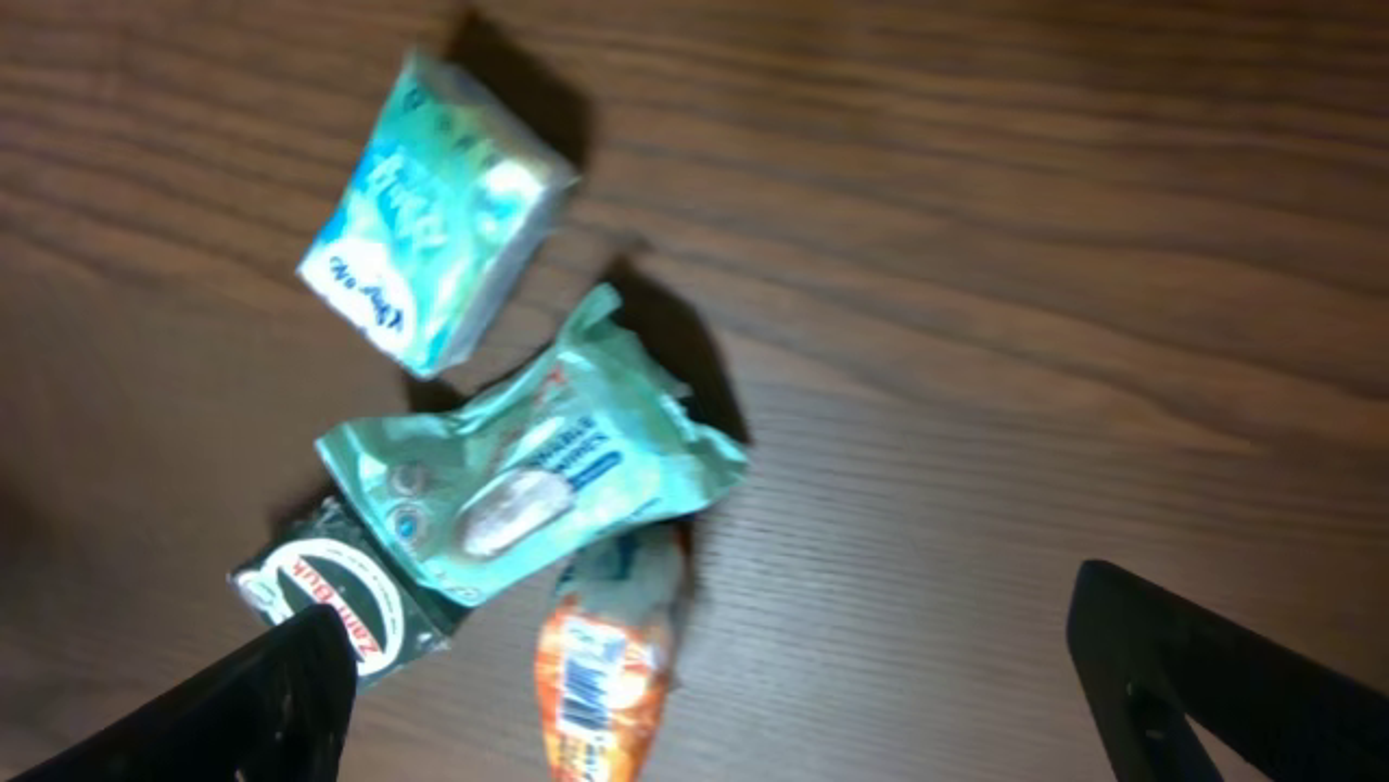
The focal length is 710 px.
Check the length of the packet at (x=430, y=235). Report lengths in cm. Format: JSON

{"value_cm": 7.6}

